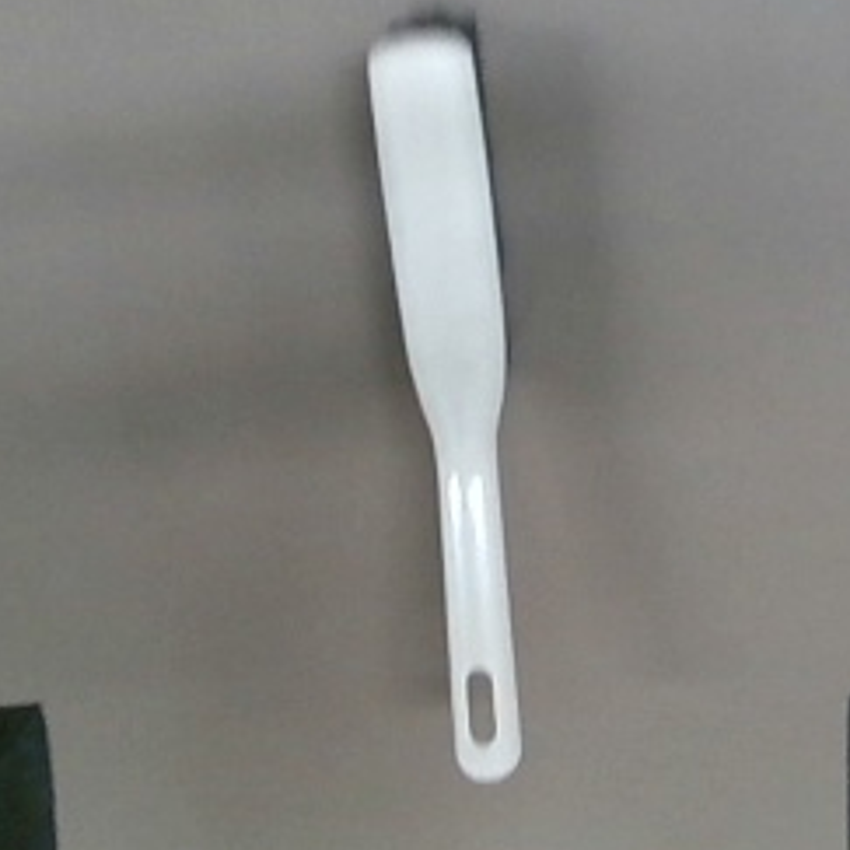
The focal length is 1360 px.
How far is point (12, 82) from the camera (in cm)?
53.4
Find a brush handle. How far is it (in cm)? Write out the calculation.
Position in the image: (480, 641)
Opposite edges: (464, 453), (491, 781)
Apparent size = √((491 − 464)² + (781 − 453)²) = 329 px
Actual size ≈ 12.3 cm
Distance from the camera = focal length × actual size / apparent size = 1360 × 12.3 / 329 = 50.8 cm
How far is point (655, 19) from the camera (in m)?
0.520
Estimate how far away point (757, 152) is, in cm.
53.1
